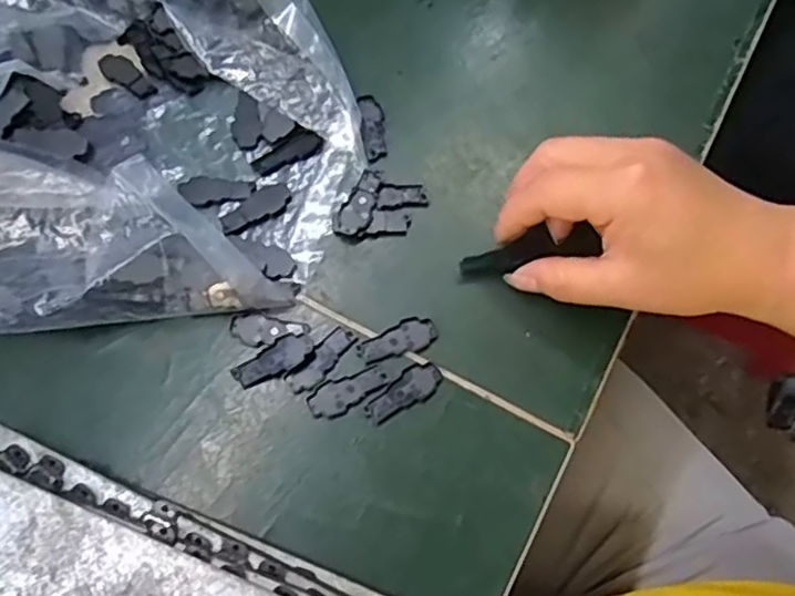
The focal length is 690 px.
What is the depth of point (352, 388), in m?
0.318
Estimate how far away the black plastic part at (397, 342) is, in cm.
32.9
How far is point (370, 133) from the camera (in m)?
0.372
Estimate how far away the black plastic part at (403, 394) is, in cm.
32.0
